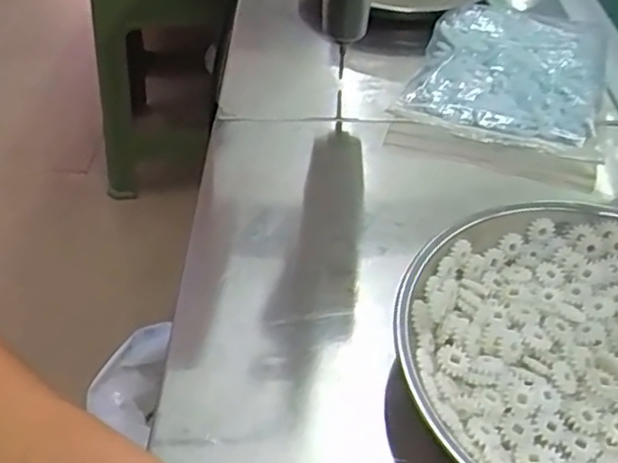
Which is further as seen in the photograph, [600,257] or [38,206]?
[38,206]

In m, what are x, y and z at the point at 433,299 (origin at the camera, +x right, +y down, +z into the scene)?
(0.062, 0.034, 0.329)

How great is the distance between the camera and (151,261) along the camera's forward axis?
56.54 inches

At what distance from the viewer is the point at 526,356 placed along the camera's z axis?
0.320m

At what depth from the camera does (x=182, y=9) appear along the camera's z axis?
1124mm

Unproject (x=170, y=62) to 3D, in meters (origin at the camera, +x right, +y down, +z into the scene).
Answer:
(-0.316, -0.385, 1.513)

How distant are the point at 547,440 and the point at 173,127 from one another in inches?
43.45

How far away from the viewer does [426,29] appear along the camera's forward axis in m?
0.581

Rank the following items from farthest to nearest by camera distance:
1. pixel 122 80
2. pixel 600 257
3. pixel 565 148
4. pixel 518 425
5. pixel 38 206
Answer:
pixel 38 206, pixel 122 80, pixel 565 148, pixel 600 257, pixel 518 425

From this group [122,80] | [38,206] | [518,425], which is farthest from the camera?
[38,206]

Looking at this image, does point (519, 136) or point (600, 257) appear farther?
point (519, 136)

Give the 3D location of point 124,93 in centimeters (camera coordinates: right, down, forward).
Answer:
(-37.4, -27.9, 134.1)

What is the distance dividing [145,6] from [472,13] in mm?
751

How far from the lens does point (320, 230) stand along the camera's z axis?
400 mm

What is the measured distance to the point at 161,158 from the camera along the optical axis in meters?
1.328

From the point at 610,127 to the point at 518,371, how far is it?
9.92 inches

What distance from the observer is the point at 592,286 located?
347 millimetres

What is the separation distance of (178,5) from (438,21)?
2.277 ft

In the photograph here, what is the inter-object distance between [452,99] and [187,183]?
917 mm

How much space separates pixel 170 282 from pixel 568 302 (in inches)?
46.26

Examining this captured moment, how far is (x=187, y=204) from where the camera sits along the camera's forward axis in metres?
1.351

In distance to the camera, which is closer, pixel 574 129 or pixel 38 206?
pixel 574 129

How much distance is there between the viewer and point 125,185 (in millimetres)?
1420
